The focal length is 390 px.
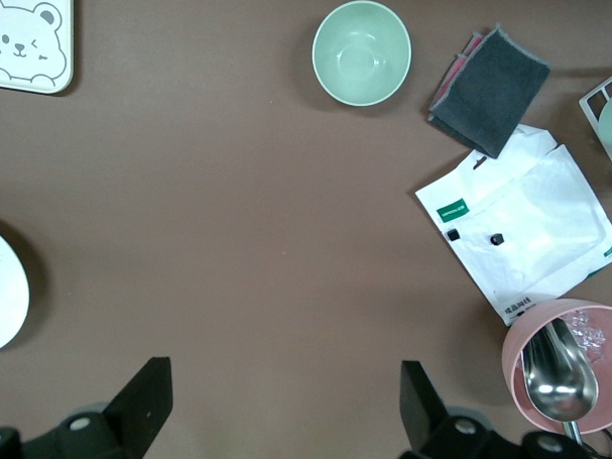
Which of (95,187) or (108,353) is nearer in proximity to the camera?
(95,187)

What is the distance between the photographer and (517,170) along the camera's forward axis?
54.2 cm

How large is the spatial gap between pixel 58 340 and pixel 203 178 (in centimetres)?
34.4

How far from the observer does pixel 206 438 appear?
2.117 feet

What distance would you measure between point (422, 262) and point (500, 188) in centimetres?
15.3

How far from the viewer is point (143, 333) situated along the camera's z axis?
0.603 meters

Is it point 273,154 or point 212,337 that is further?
point 212,337

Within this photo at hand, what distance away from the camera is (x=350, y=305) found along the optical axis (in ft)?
1.947

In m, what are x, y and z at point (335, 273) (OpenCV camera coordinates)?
(0.044, 0.066, 0.582)

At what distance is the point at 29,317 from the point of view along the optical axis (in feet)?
1.962

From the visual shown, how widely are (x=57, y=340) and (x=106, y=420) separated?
0.602 meters

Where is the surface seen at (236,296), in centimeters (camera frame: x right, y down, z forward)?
(-10.4, 10.0, 59.0)

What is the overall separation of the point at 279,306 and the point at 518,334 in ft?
1.136

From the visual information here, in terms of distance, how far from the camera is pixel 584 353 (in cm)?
57.3

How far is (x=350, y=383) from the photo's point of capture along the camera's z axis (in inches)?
24.54

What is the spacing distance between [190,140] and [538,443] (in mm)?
525

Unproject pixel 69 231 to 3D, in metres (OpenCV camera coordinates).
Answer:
(-0.343, 0.003, 0.568)

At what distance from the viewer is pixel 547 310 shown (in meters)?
0.534

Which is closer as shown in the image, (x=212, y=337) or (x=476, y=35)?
(x=476, y=35)

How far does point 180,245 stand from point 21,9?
0.360 metres

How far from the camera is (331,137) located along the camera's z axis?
538 millimetres
